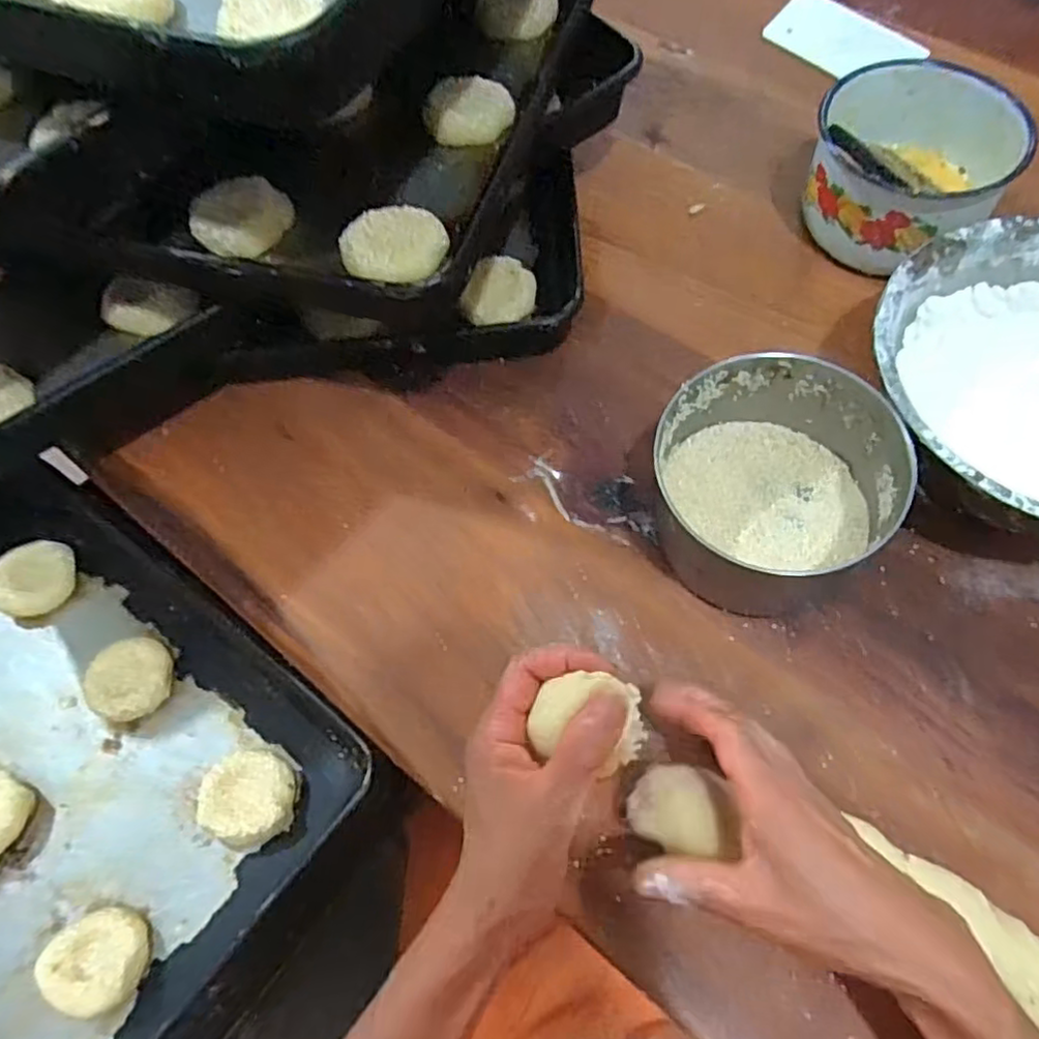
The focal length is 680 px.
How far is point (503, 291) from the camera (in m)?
0.510
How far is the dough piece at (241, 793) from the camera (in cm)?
43.1
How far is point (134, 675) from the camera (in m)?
0.453
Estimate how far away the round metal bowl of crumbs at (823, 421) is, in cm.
40.6
